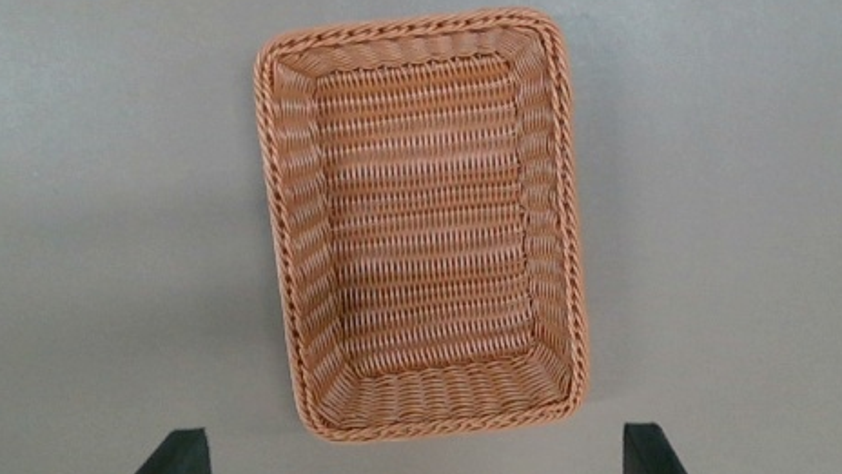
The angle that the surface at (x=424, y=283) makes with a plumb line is 89 degrees.
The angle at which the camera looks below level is 77 degrees.
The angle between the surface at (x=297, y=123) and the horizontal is 65 degrees.
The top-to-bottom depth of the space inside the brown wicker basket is 5.8 centimeters.
